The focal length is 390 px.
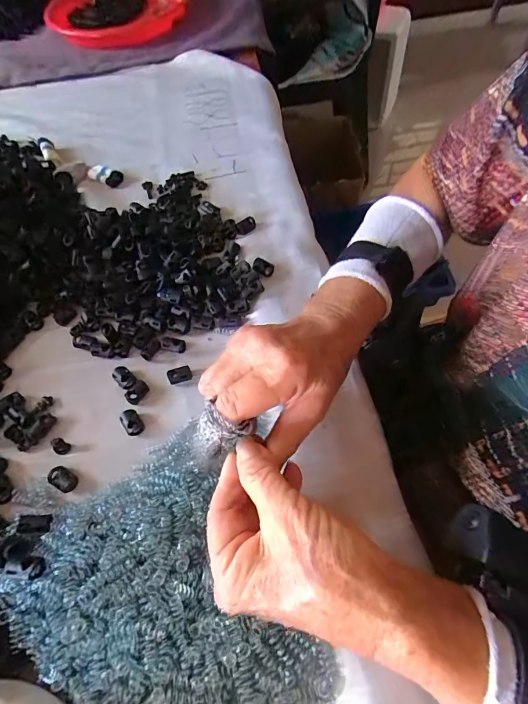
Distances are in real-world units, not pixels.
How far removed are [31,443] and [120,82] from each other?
1.621ft

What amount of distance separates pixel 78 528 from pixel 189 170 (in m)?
0.387

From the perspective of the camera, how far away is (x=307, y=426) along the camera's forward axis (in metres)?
0.245

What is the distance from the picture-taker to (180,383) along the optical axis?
329 millimetres

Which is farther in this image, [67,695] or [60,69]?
[60,69]

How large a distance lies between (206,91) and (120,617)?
565mm

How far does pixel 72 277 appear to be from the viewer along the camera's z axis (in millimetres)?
374

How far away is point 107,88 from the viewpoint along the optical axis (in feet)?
1.743

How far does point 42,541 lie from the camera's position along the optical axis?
25.2 centimetres

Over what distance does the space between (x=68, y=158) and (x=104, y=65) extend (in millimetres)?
173

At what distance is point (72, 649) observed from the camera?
8.57 inches

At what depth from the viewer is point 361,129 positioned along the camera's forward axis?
1015 mm

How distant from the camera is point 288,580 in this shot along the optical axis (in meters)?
0.176

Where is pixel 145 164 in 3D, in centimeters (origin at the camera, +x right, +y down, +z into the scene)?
(-14.4, -22.9, 46.9)

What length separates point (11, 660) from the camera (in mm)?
221

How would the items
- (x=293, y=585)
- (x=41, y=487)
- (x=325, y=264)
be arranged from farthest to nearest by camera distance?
(x=325, y=264), (x=41, y=487), (x=293, y=585)

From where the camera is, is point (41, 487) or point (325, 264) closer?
point (41, 487)

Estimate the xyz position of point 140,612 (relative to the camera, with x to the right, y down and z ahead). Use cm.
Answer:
(-7.2, 15.3, 22.6)

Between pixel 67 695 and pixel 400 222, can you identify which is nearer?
pixel 67 695

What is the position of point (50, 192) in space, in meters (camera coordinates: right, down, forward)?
(-0.235, -0.176, 0.425)

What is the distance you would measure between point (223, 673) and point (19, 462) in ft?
0.694

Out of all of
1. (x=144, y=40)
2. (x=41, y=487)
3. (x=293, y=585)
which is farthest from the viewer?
(x=144, y=40)

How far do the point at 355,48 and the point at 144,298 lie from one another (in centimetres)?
67.9
